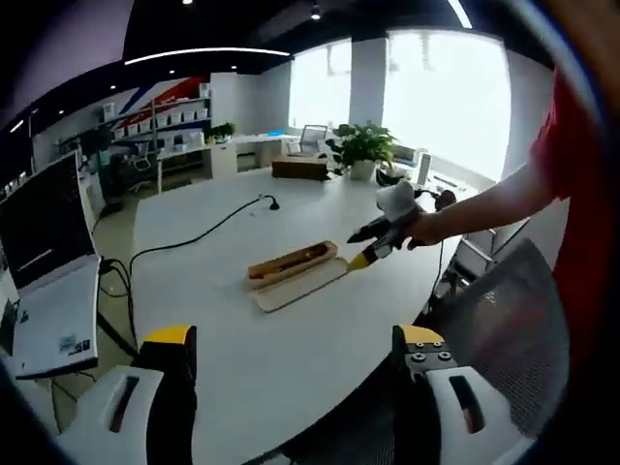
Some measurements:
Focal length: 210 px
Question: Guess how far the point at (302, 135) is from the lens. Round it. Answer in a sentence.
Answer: The camera is 135 inches from the point at (302, 135).

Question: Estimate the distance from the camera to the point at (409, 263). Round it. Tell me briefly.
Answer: Close to 20 inches.

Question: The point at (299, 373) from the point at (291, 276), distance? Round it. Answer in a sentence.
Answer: I get 9 inches.

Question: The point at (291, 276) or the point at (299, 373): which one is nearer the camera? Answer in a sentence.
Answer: The point at (299, 373) is closer.

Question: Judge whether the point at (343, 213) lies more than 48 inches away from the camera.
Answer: no

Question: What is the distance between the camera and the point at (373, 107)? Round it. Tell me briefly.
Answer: About 102 inches.

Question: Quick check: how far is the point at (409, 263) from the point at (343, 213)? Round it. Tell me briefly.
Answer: About 13 inches.

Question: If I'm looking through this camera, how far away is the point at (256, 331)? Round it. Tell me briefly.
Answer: Estimated at 13 inches.

